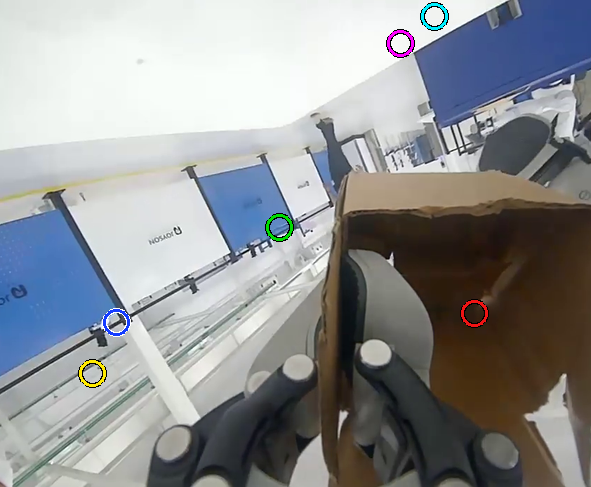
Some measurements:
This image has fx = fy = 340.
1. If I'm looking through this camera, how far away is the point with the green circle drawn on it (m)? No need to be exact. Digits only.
4.9
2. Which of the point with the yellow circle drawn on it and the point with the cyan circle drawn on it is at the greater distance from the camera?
point with the yellow circle drawn on it
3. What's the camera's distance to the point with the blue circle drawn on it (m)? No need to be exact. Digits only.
3.1
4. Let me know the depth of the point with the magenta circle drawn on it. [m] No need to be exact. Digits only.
0.6
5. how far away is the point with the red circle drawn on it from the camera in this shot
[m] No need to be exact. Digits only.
0.2
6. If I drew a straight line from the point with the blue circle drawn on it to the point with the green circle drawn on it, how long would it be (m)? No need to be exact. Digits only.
2.5
